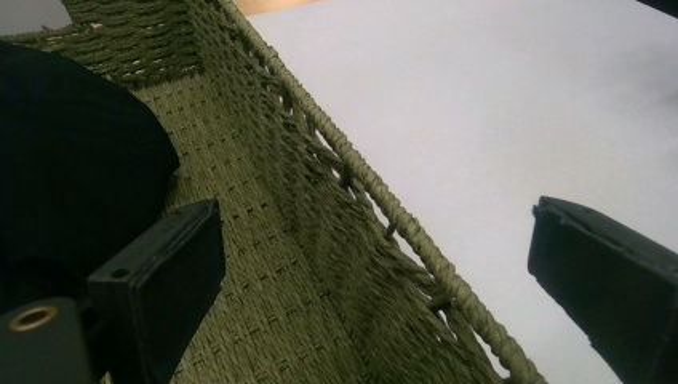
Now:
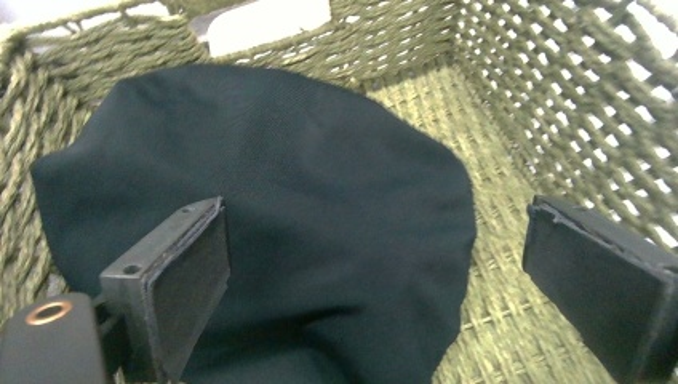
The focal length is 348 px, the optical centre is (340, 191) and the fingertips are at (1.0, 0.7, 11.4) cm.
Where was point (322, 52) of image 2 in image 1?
[70, 49]
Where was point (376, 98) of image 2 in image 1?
[136, 95]
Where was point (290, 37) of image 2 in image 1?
[33, 33]
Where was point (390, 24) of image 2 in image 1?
[134, 33]
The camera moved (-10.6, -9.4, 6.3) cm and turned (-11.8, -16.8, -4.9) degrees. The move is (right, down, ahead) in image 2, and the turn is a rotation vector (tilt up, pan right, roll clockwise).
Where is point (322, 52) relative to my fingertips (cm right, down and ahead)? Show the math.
Same point in image 1: (70, 49)
Lens distortion: small
Without the rotation = (70, 49) rotated by (11.8, 16.8, 4.9) degrees = (202, -30)
Parallax in x = 202 - 322 = -120 px
Pixels from centre = 202 - 340 = -138 px
Depth = (focal length * move right - pixels from centre * move ahead) / parallax = (348 * (-10.6) - (-138) * 6.3) / (-120) = (-3688.8 - (-869.4)) / (-120) = -2819.4 / (-120) = 23.5 cm
Right of the camera = (x - centre x) * depth / focal length = (322 - 340) * 23.5 / 348 = -1.2 cm
Down from the camera = (y - centre y) * depth / focal length = (52 - 191) * 23.5 / 348 = -9.4 cm
Offset = (right, down, depth) - fingertips = (-1.2, -9.4, 23.5) - (1.0, 0.7, 11.4) = (-2.2, -10.1, 12.1) cm
Would closing now pinch that exact spot? no
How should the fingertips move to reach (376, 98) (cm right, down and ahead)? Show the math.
Same point in image 1: (136, 95)
Lens distortion: small
Without the rotation = (136, 95) rotated by (11.8, 16.8, 4.9) degrees = (257, 16)
Parallax in x = 257 - 376 = -119 px
Pixels from centre = 257 - 340 = -83 px
Depth = (focal length * move right - pixels from centre * move ahead) / parallax = (348 * (-10.6) - (-83) * 6.3) / (-119) = (-3688.8 - (-522.9)) / (-119) = -3165.9 / (-119) = 26.6 cm
Right of the camera = (x - centre x) * depth / focal length = (376 - 340) * 26.6 / 348 = 2.8 cm
Down from the camera = (y - centre y) * depth / focal length = (98 - 191) * 26.6 / 348 = -7.1 cm
Offset = (right, down, depth) - fingertips = (2.8, -7.1, 26.6) - (1.0, 0.7, 11.4) = (1.8, -7.8, 15.2) cm
Would closing now pinch that exact spot? no
